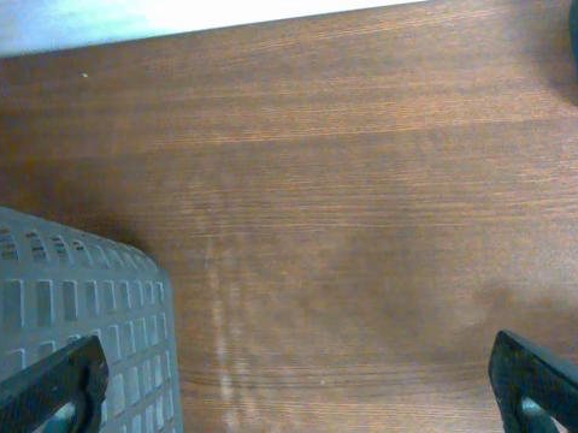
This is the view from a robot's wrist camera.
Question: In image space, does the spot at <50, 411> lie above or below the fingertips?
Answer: The spot at <50, 411> appears below the fingertips in the photo.

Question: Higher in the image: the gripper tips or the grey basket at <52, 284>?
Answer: In the image, the grey basket at <52, 284> appears higher than the gripper tips.

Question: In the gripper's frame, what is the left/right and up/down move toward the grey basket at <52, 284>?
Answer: It's 15.6 centimetres to the left and 7.3 centimetres down.

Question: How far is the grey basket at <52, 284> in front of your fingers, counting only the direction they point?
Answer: Approximately 12.9 centimetres.

